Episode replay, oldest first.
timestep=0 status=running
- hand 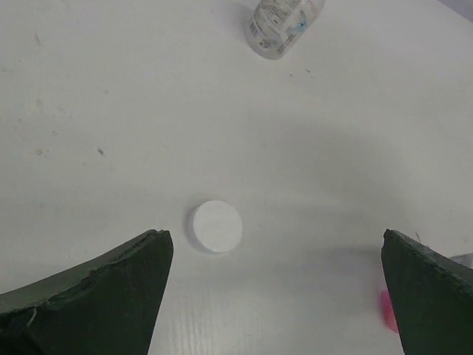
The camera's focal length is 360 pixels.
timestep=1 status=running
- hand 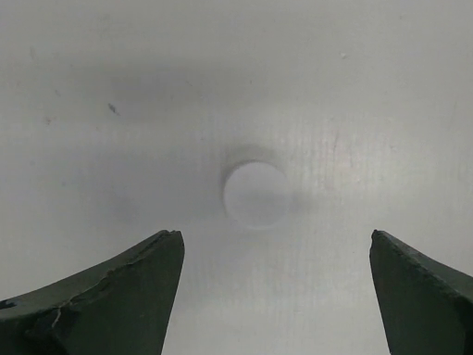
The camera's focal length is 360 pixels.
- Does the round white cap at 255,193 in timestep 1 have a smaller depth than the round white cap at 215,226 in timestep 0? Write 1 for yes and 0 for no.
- 1
